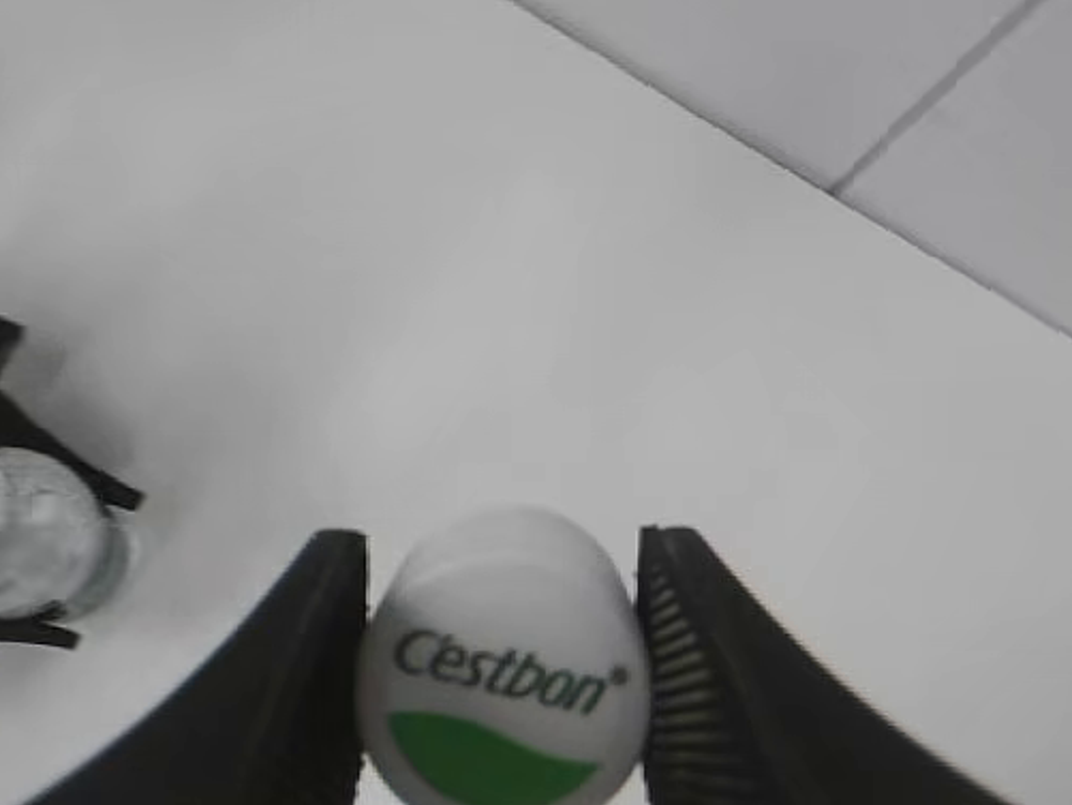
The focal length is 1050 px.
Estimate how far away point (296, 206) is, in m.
0.540
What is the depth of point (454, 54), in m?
0.584
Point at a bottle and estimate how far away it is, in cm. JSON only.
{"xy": [5, 534], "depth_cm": 35.7}
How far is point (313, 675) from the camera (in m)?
0.091
